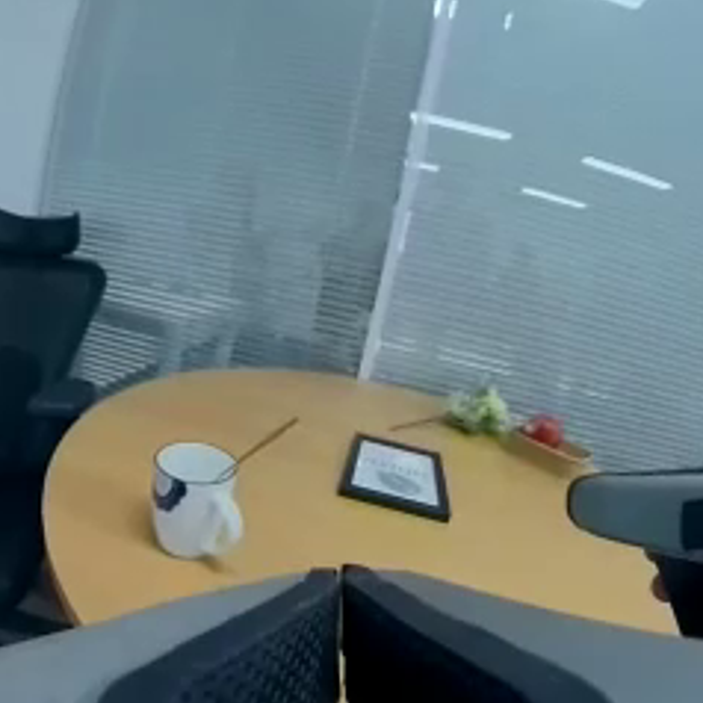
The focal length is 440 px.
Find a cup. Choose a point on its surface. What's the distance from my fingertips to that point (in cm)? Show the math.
Where the fingertips would meet: at (351, 554), depth ≈ 11.0 cm
Cup: at (181, 524), depth ≈ 37.4 cm
Ahead = object depth - fingertip depth = 37.4 - 11.0 = 26.4 cm
Right of the fingertips ≈ -13.2 cm
Down from the fingertips ≈ 10.3 cm
Distance = √(ahead² + right² + down²) = √(26.4² + (-13.2)² + 10.3²) = 31.3 cm
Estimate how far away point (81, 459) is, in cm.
50.3
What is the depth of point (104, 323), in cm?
123.5
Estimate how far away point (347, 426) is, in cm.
79.5
